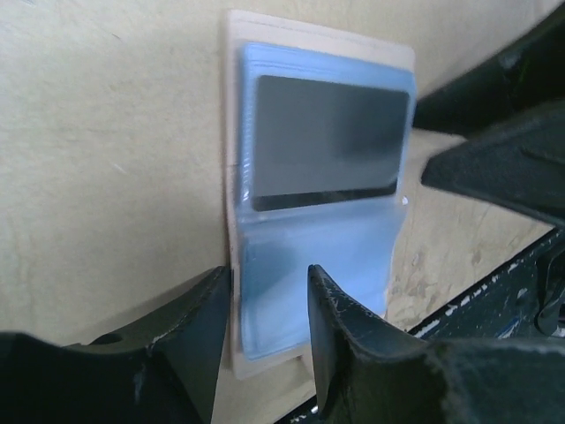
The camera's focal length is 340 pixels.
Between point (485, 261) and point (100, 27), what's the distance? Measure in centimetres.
I get 29.5 centimetres.

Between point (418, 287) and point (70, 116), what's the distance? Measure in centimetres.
I get 21.9 centimetres.

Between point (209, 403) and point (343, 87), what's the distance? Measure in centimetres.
I get 13.6 centimetres.

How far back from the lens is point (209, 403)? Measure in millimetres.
Roughly 102 millimetres from the viewpoint.

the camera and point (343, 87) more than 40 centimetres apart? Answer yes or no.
No.

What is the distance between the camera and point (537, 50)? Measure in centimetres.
15.8 centimetres, roughly.

